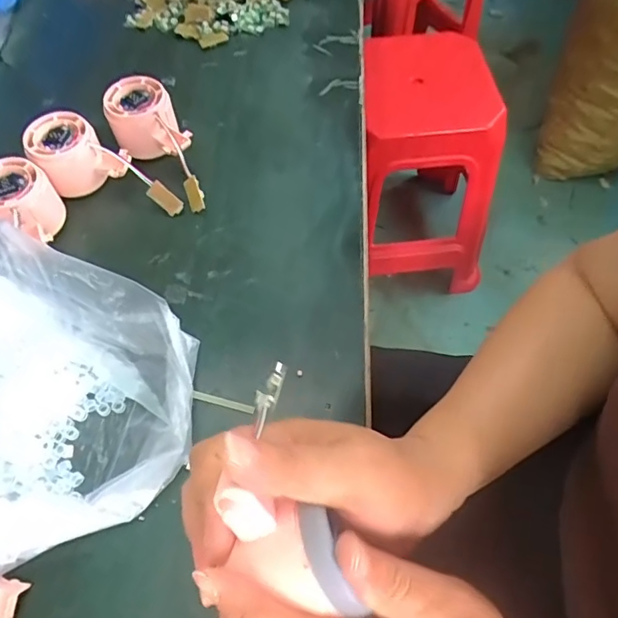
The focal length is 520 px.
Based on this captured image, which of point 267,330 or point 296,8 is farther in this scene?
point 296,8

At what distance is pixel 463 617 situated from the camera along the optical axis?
215mm

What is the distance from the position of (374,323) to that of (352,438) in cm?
107.9

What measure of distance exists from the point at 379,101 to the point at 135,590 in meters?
0.958

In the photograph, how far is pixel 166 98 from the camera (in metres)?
0.474

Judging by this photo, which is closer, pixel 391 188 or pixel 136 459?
pixel 136 459

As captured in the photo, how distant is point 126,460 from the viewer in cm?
34.0

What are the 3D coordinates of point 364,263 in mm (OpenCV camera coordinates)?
(47, -38, 435)

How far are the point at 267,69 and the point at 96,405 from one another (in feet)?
1.287

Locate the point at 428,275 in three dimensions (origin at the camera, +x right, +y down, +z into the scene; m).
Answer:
(0.290, -0.082, 1.263)

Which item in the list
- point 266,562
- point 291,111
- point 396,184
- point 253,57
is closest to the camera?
point 266,562

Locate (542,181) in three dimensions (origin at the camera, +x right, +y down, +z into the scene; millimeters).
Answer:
(659, -359, 1467)

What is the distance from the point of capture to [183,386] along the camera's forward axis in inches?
14.19

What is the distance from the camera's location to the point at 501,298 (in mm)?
1297

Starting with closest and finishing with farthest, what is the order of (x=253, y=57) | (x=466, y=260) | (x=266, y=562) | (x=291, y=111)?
1. (x=266, y=562)
2. (x=291, y=111)
3. (x=253, y=57)
4. (x=466, y=260)

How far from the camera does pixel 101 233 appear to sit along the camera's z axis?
0.459 meters

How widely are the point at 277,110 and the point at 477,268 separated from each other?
86.9cm

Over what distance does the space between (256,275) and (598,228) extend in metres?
1.318

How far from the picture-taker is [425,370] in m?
0.536

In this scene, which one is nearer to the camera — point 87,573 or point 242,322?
point 87,573

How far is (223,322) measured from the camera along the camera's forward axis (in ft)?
1.317

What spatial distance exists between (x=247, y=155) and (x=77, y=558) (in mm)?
349

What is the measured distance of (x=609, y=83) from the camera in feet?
3.948
